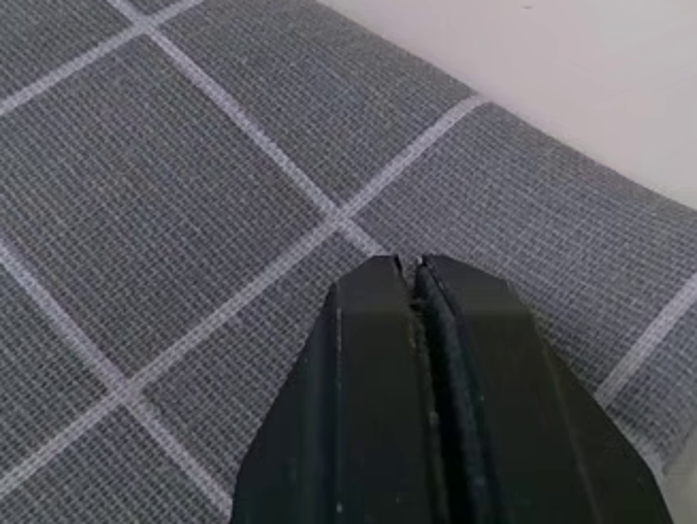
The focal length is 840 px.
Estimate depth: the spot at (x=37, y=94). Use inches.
4.6 inches
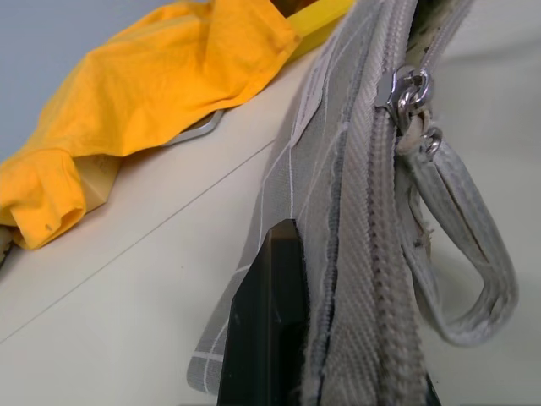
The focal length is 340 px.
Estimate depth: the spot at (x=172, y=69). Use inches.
13.6 inches
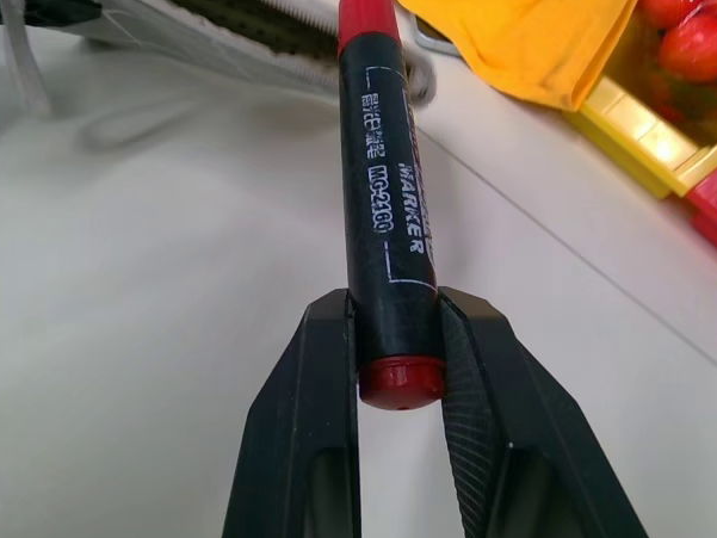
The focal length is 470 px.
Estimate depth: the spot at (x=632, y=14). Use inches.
12.5 inches
